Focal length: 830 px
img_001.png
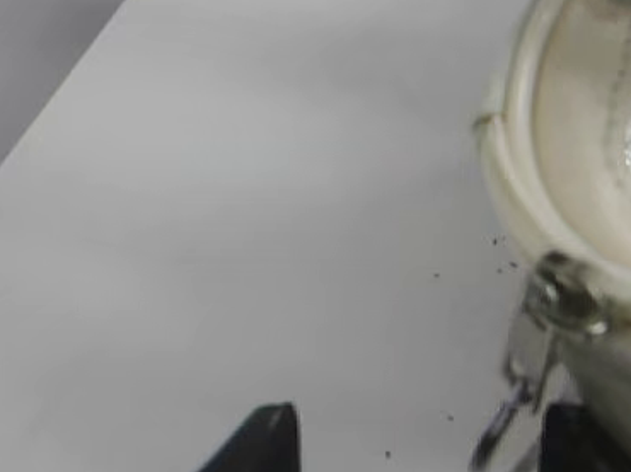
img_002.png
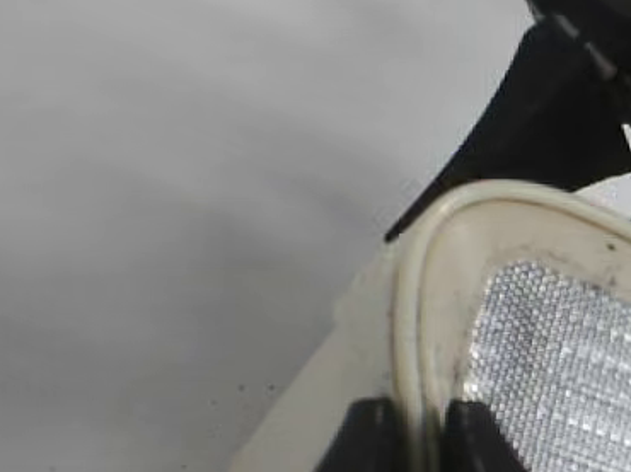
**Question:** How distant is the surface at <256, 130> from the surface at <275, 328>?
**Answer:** 6.4 cm

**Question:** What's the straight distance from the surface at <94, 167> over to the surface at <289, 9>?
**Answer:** 8.5 cm

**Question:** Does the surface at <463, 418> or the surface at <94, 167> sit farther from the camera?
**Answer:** the surface at <94, 167>

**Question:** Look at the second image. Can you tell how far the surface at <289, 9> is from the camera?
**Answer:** 28.4 cm

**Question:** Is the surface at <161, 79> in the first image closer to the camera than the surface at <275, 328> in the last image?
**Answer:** no

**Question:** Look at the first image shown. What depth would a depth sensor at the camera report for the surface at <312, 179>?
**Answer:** 27.3 cm

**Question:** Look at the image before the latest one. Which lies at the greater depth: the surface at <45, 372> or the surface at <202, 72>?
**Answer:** the surface at <202, 72>

